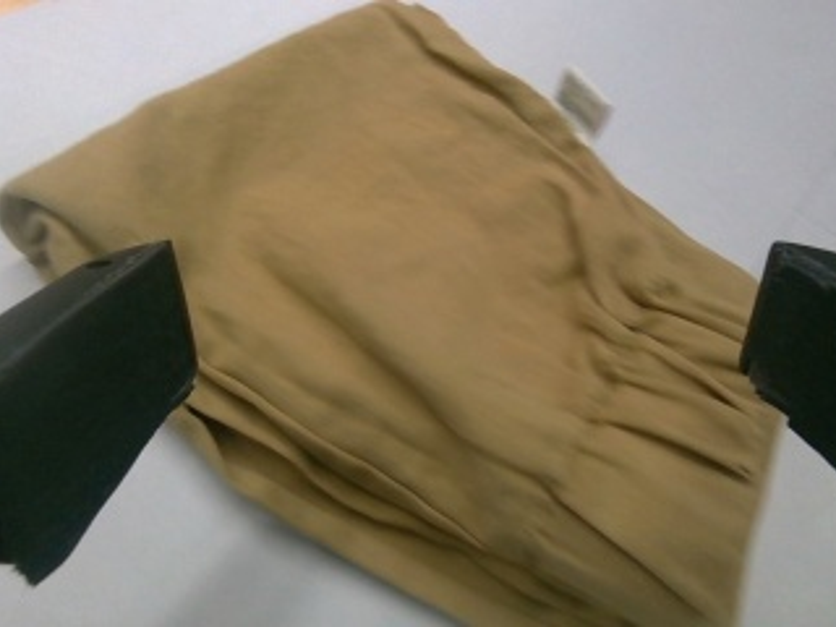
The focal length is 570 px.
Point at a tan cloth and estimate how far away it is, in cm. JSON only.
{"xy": [474, 401], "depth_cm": 13.6}
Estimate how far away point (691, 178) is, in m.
0.240
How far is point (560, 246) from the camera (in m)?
0.186
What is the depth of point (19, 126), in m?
0.208
